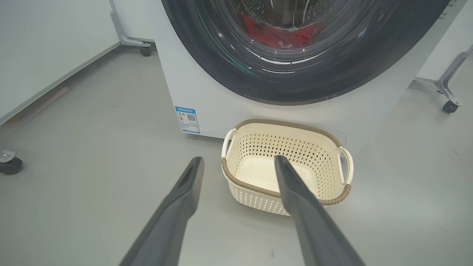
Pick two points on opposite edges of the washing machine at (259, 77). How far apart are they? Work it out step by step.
Real size ≈ 57.1 cm
Edge pixels: (165, 77), (414, 77)
Apparent size = 414 − 165 = 249 px
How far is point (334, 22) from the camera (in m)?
0.36
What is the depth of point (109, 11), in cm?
91.0
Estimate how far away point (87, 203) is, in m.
0.47
